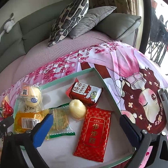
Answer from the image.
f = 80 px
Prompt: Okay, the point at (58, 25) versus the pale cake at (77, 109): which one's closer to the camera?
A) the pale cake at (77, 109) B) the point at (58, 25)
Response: A) the pale cake at (77, 109)

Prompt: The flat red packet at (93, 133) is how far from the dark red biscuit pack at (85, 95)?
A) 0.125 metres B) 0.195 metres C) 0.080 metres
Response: C) 0.080 metres

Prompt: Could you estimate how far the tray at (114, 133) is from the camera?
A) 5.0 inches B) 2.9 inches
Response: A) 5.0 inches

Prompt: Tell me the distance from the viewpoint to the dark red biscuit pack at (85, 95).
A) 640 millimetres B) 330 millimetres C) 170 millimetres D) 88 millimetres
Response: C) 170 millimetres

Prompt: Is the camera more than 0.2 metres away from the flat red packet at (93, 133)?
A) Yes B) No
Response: B) No

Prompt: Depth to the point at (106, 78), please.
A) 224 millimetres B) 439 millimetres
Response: A) 224 millimetres

